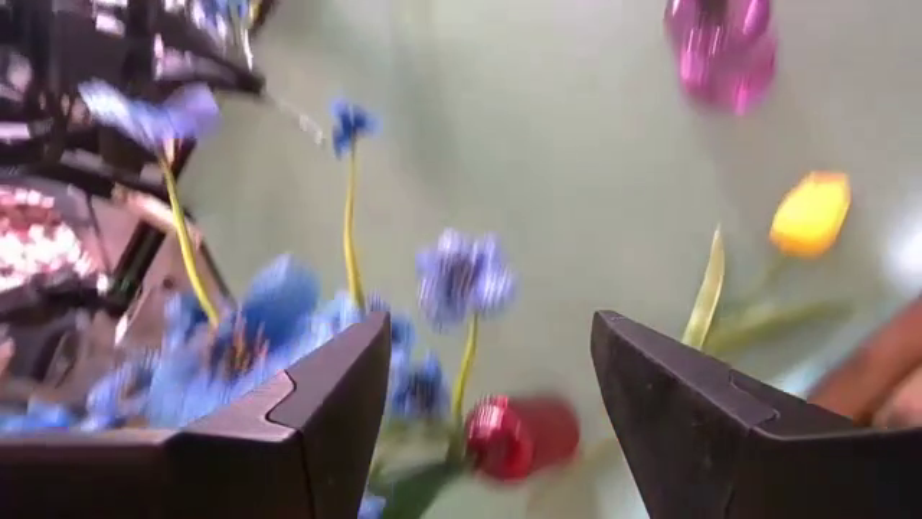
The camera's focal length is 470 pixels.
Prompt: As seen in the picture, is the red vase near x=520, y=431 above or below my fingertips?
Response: below

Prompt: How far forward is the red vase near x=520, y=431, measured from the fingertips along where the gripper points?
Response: 6.2 in

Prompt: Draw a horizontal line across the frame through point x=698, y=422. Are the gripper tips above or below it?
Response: above

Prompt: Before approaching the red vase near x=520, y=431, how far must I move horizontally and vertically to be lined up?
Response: 1.2 in to the right, 6.6 in down

